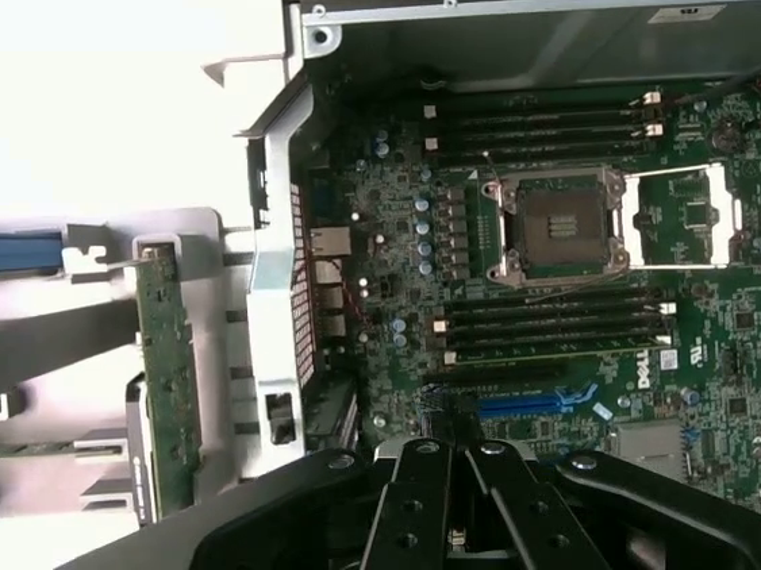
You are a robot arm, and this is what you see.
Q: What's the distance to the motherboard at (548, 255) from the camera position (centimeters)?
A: 35.2
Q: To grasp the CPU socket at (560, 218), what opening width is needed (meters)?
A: 0.081
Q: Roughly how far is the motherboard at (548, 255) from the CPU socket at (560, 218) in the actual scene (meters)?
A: 0.026
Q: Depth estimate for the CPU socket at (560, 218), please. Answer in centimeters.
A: 35.2
